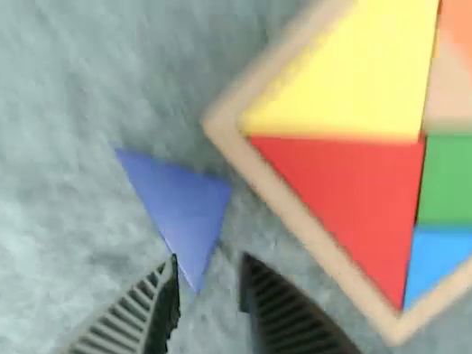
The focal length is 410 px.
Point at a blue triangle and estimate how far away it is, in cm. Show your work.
Position in the image: (179, 203)
Edge pixels: (154, 223), (227, 181)
Size in the image = √((227 - 154)² + (223 - 181)²) = 84 px
Real size ≈ 3.4 cm
Depth = focal length · real size / size in the image = 410 · 3.4 / 84 = 16.6 cm
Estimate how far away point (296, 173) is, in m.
0.156
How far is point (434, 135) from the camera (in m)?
0.153
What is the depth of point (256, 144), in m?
0.154
